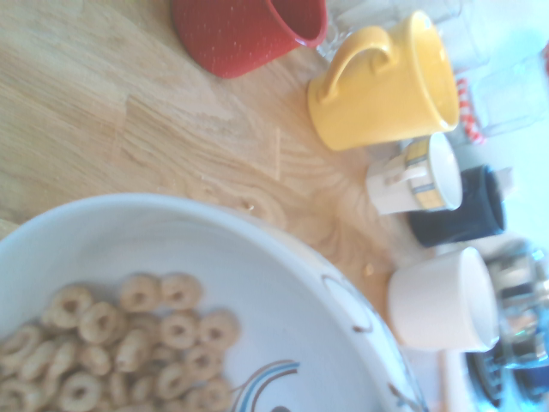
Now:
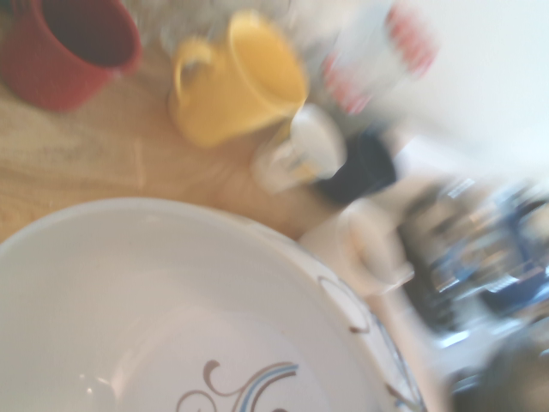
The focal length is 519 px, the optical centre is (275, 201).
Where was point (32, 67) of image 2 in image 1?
[221, 20]
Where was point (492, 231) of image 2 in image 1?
out of view
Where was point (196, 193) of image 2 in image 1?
[320, 198]
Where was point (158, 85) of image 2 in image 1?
[300, 73]
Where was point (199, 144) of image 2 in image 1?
[327, 146]
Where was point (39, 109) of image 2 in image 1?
[203, 69]
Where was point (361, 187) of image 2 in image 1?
[464, 228]
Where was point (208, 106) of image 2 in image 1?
[360, 108]
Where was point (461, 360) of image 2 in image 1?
out of view
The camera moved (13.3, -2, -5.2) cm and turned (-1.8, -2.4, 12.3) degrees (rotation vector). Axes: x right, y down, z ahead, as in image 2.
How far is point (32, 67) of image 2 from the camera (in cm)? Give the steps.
Match in image 1: (221, 20)
Lens distortion: small
Corrected for the turn = (221, 20) rotated by (1.8, 2.4, -12.3) degrees = (203, 16)
Parallax in x = 203 - 32 = 171 px
Pixels from centre = 203 - 275 = -72 px
Depth = (focal length * move right - pixels from centre * move ahead) / parallax = (519 * 13.3 - (-72) * (-5.2)) / 171 = (6902.7 - 374.4) / 171 = 6528.3 / 171 = 38.2 cm
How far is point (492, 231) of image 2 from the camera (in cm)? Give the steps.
Match in image 1: out of view, so can't triangulate
Depth: about 76.2 cm
